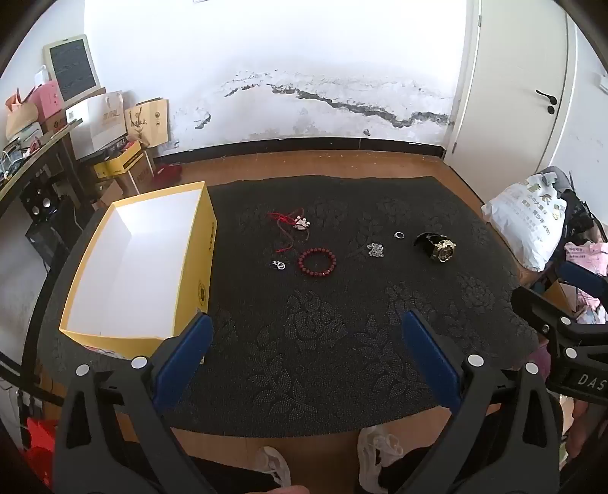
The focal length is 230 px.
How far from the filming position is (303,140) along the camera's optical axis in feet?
5.280

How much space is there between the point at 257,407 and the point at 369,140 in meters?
1.818

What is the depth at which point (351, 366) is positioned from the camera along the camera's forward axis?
0.953 feet

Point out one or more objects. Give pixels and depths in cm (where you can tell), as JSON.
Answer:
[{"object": "black patterned table cover", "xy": [323, 342], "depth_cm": 31.7}, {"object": "desk", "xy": [34, 152]}, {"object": "black-and-gold watch", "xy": [437, 247], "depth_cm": 39.2}, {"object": "silver pendant", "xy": [300, 224], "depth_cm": 47.1}, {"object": "red bead bracelet", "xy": [316, 262]}, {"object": "silver ring", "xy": [398, 235]}]

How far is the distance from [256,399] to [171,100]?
1.786 m

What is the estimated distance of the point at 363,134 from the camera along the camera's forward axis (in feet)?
5.270

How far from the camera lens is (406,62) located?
1162mm

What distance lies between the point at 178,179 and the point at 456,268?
166.0cm

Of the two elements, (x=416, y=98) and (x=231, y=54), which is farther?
(x=416, y=98)

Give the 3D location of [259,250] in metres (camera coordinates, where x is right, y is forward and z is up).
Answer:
(-0.085, 0.433, -0.008)

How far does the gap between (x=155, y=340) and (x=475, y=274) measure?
1.834 feet

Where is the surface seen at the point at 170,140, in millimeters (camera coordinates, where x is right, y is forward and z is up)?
(-1027, 1440, 804)

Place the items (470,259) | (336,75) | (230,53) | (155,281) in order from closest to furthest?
(155,281) → (470,259) → (230,53) → (336,75)

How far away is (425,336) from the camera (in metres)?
0.084

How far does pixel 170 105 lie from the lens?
1.235 meters

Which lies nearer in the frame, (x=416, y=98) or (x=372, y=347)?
(x=372, y=347)

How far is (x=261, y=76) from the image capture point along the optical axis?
4.021 feet

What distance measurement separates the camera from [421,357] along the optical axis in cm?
8.3
